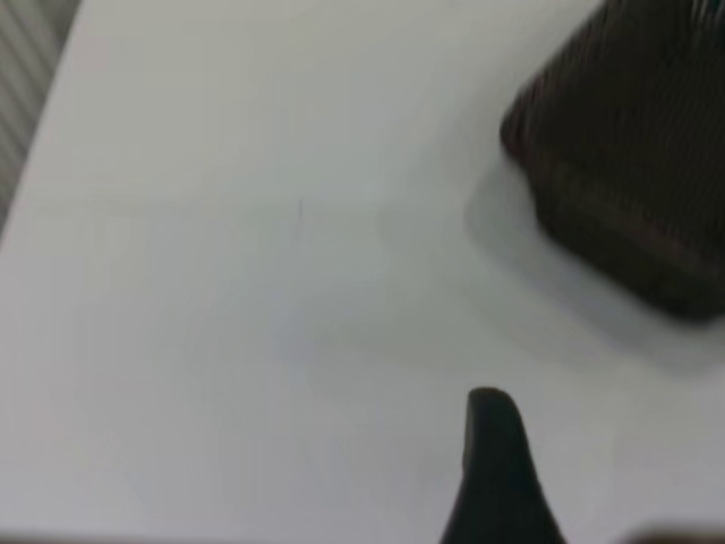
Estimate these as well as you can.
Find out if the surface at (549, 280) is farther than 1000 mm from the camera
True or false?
false
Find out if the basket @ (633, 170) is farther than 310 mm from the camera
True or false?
true
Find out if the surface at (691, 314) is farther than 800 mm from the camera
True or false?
false
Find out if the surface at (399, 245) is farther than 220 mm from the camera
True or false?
true
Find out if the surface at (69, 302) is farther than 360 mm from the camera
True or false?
true
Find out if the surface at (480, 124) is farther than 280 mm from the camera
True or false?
true
